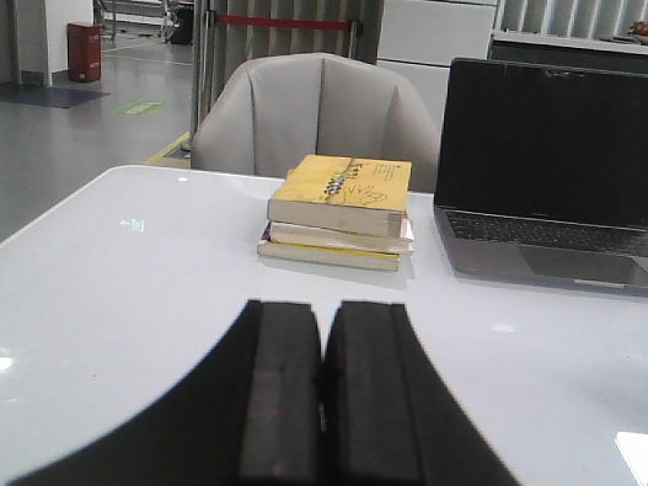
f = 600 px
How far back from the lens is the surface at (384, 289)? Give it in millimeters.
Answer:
approximately 612 mm
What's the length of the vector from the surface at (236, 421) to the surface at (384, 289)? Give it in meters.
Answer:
approximately 0.536 m
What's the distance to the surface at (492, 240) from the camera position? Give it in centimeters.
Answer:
approximately 74.1 cm
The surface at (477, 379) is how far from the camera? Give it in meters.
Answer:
approximately 0.479 m
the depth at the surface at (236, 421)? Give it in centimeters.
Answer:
approximately 8.1 cm
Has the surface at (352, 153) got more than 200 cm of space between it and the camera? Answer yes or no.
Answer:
no
